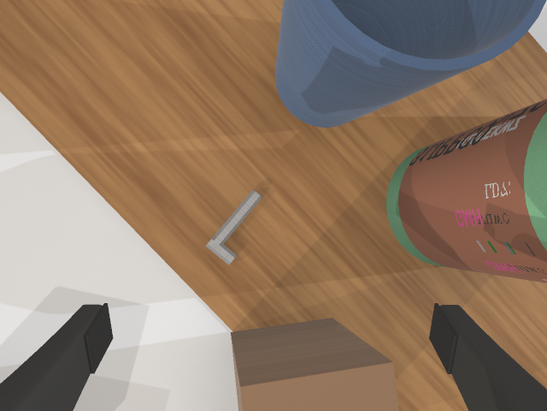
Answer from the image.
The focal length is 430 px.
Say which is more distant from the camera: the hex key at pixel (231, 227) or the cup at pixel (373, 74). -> the hex key
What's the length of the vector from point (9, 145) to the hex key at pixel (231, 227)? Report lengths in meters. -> approx. 0.111 m
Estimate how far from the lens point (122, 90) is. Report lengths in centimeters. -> approx. 20.9 cm
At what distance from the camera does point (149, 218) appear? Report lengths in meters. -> approx. 0.207 m
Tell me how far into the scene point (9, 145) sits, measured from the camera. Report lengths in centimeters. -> approx. 20.2 cm
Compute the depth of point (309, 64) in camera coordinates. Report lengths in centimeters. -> approx. 14.7 cm
